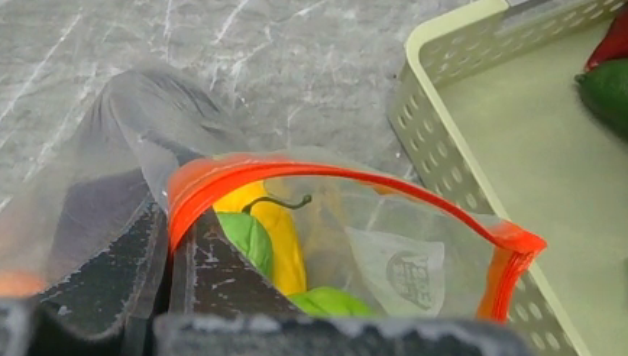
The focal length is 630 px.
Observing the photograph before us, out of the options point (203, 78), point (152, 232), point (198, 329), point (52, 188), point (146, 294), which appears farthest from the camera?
point (203, 78)

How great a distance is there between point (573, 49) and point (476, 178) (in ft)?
0.561

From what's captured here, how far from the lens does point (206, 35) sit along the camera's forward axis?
401 millimetres

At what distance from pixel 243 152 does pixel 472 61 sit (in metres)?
0.147

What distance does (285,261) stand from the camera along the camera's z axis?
0.265 meters

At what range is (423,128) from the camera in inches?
13.67

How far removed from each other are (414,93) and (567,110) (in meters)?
0.134

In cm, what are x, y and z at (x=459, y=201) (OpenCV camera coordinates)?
(7.4, 1.2, 34.8)

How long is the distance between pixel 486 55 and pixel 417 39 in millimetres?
81

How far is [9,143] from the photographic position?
362 mm

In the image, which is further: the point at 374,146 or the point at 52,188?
the point at 374,146

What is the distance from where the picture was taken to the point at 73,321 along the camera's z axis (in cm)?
6.9

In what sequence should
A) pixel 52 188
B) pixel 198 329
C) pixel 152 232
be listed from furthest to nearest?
pixel 52 188 → pixel 152 232 → pixel 198 329

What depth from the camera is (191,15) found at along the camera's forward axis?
0.404m

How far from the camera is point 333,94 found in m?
0.402

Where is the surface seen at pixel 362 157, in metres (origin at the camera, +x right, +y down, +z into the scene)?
(0.028, -0.014, 0.393)

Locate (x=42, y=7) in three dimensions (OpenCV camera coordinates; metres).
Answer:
(-0.182, -0.114, 0.390)

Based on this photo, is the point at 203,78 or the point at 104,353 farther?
the point at 203,78

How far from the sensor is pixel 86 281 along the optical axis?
0.084 m

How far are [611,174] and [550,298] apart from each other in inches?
5.73

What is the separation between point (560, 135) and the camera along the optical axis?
41.3 cm

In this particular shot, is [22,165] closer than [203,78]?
Yes
